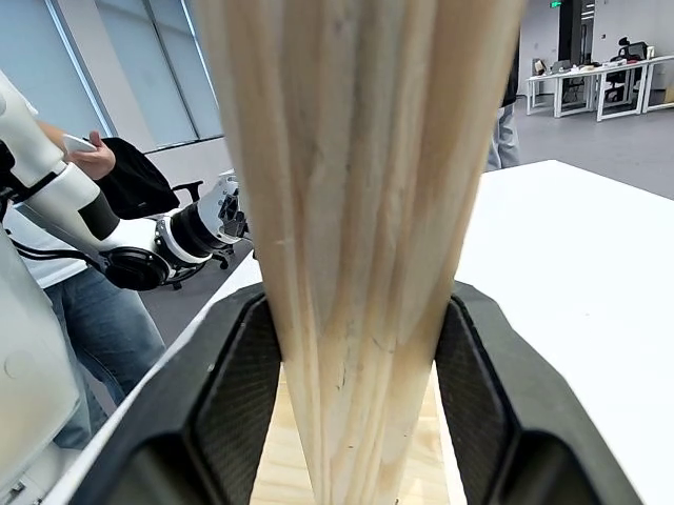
real distance the point at (438, 233) to the point at (404, 361)	0.035 meters
the point at (520, 295) to the point at (447, 85) straight line	0.326 meters
farther from viewpoint the point at (301, 348) vs the point at (520, 295)	the point at (520, 295)
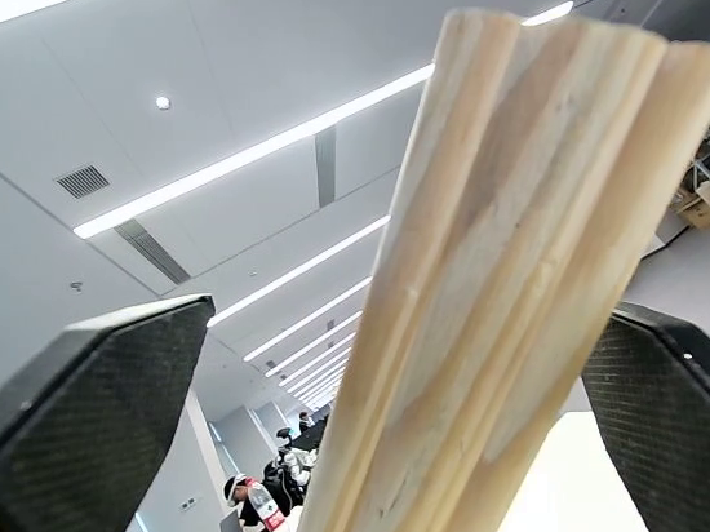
real distance the point at (498, 480) to the point at (160, 419)	0.070 meters
the point at (63, 531) to the point at (657, 145) straight line	0.114 meters
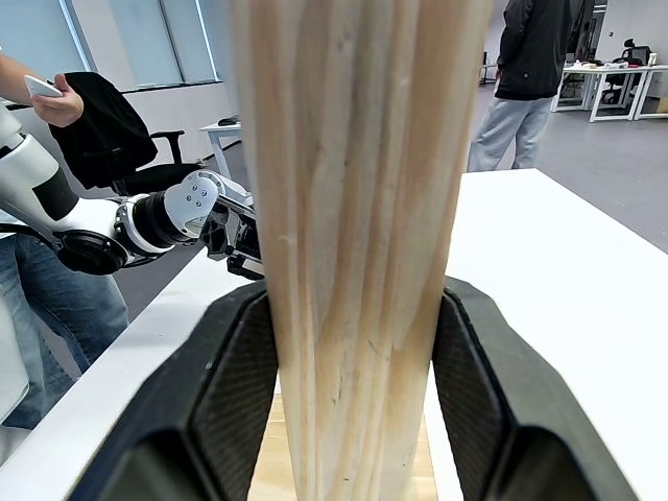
real distance the point at (27, 224) to the point at (430, 230)	0.468 meters
the point at (639, 452) to the point at (337, 331) straight line	0.286 meters
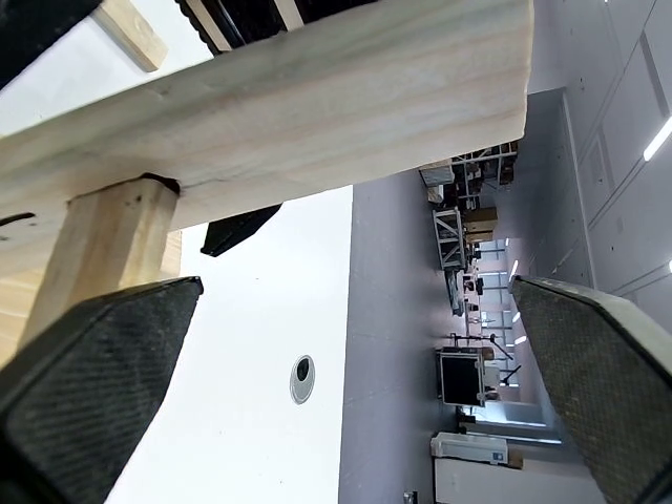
real distance the point at (250, 358) to the point at (276, 192)	0.240 meters
the point at (107, 363) to the point at (357, 175) straight line	0.084 meters
